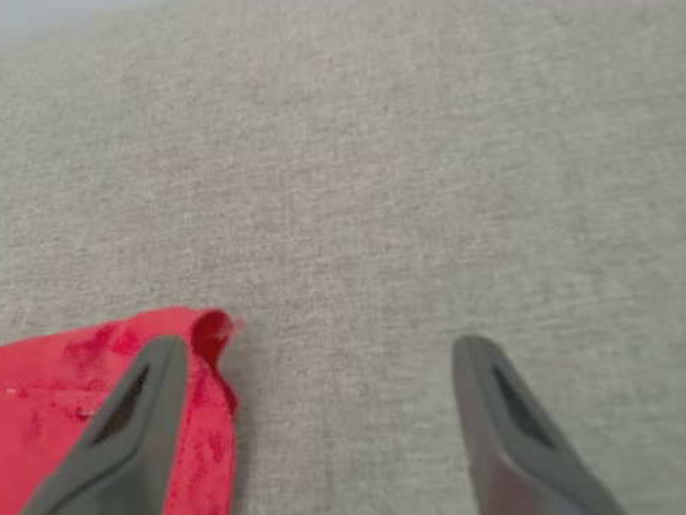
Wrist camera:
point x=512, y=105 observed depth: 21.0 cm.
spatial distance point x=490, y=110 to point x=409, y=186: 3.7 cm.
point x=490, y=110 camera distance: 21.0 cm.
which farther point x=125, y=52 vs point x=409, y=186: Point x=125, y=52.
